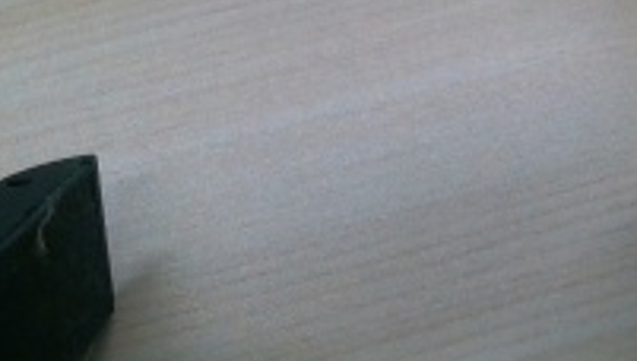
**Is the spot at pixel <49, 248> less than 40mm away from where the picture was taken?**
No.

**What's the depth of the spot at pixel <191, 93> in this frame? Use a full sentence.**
The spot at pixel <191, 93> lies at roughly 115mm from the camera.

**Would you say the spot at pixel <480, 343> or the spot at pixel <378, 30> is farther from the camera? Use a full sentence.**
In terms of distance to the camera, between the spot at pixel <480, 343> and the spot at pixel <378, 30> the larger belongs to the spot at pixel <378, 30>.

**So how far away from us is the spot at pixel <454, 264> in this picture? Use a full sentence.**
The spot at pixel <454, 264> is at a depth of 99mm.

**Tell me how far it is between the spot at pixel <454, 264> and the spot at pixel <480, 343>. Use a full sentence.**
Taking depth into account, the spot at pixel <454, 264> and the spot at pixel <480, 343> are 12mm apart.

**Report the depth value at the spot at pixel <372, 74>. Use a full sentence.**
The spot at pixel <372, 74> has a depth from the camera of 114mm.

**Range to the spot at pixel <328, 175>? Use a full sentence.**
Relative to the camera, the spot at pixel <328, 175> sits at a depth of 107mm.

